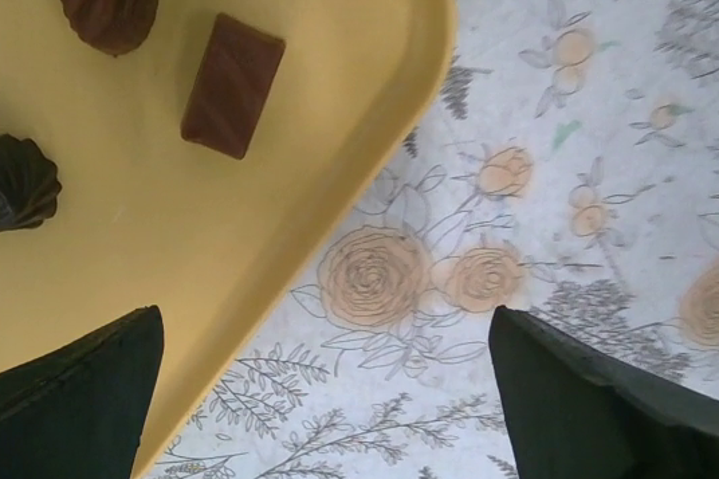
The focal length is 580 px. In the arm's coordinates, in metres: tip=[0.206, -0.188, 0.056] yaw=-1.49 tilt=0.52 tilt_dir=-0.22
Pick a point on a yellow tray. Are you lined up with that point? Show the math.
Yellow tray: pixel (185, 231)
Going straight down, the gripper lands at: (307, 259)
Error right in the picture ≈ -0.037 m
Error up in the picture ≈ 0.010 m
Picture right, in the arm's axes = (cos(yaw), sin(yaw)) = (cos(-1.49), sin(-1.49)) = (0.081, -0.997)
Picture up, in the arm's axes = (-sin(yaw), cos(yaw)) = (0.997, 0.081)
Move = error right × picture right + error up × picture up = -0.037 × (0.081, -0.997) + 0.010 × (0.997, 0.081) = (0.007, 0.038) m
Goal = tip + move = (0.206, -0.188) + (0.007, 0.038) = (0.213, -0.150) m
Distance to move = √(0.007² + 0.038²) = 0.039 m
Lined up (within 0.02 m)? 0.039 ≥ 0.02, so no
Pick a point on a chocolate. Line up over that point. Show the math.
Chocolate: pixel (244, 50)
Going straight down, the gripper lands at: (307, 259)
Error right in the picture ≈ -0.017 m
Error up in the picture ≈ 0.066 m
Picture right, in the arm's axes = (cos(yaw), sin(yaw)) = (cos(-1.49), sin(-1.49)) = (0.081, -0.997)
Picture up, in the arm's axes = (-sin(yaw), cos(yaw)) = (0.997, 0.081)
Move = error right × picture right + error up × picture up = -0.017 × (0.081, -0.997) + 0.066 × (0.997, 0.081) = (0.064, 0.022) m
Goal = tip + move = (0.206, -0.188) + (0.064, 0.022) = (0.270, -0.166) m
Distance to move = √(0.064² + 0.022²) = 0.068 m
Lined up before moving (within 0.02 m)? 0.068 ≥ 0.02, so no
